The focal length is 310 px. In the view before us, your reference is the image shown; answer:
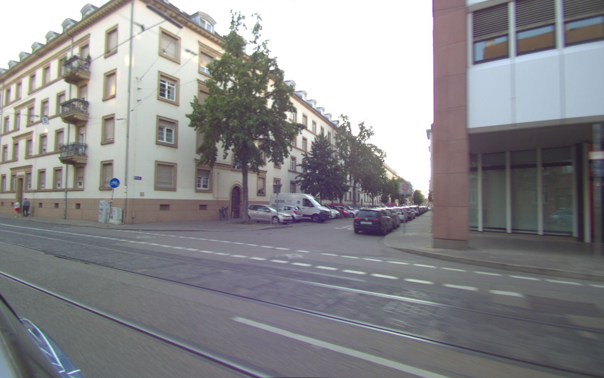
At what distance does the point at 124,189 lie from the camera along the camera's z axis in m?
20.7

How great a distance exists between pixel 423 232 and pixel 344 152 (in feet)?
116

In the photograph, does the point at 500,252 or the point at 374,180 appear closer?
the point at 500,252

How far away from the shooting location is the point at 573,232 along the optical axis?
40.8 ft

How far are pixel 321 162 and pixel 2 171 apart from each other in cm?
3588

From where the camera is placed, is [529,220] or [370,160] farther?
[370,160]

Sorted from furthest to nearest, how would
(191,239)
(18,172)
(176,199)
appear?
(18,172)
(176,199)
(191,239)

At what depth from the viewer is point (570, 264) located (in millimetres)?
8008

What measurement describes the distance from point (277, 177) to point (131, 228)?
19014 millimetres

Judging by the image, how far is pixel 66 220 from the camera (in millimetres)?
24955

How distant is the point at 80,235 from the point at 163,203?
8.46 m

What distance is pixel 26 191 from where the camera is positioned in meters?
30.3

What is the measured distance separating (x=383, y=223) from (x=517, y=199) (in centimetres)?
612

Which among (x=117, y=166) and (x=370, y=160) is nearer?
(x=117, y=166)

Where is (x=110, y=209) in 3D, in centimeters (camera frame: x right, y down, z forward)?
(-1244, 137, 2092)

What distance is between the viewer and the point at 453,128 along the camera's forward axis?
1052 centimetres

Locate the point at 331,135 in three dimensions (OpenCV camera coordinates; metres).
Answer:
(6.09, -9.00, 55.79)

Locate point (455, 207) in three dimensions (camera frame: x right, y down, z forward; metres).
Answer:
(5.21, 0.63, 10.34)

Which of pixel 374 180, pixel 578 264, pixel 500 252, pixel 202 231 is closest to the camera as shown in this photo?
pixel 578 264

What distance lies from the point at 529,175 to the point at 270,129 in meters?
16.1

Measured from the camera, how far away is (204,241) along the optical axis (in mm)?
12667

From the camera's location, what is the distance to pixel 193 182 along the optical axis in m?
25.0

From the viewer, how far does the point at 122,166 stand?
21.1 metres
